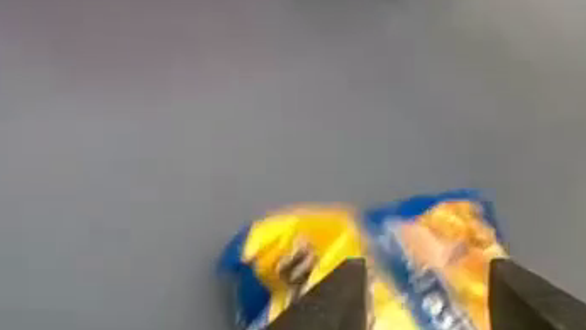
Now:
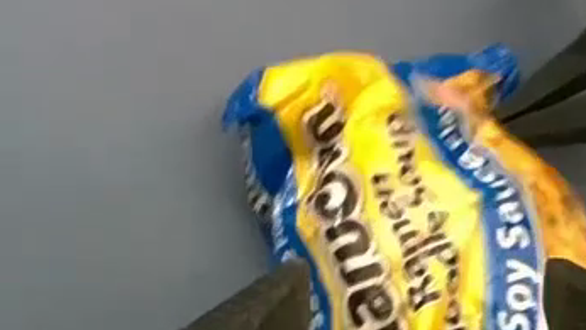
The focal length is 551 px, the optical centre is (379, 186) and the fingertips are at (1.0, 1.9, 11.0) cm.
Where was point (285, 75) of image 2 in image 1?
[265, 228]
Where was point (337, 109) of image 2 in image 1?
[308, 256]
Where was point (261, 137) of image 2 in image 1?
[241, 280]
